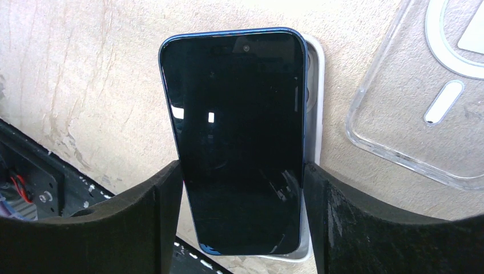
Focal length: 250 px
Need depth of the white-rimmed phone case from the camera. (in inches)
5.5 in
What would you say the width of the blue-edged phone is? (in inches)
3.3 in
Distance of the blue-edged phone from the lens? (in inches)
5.3 in
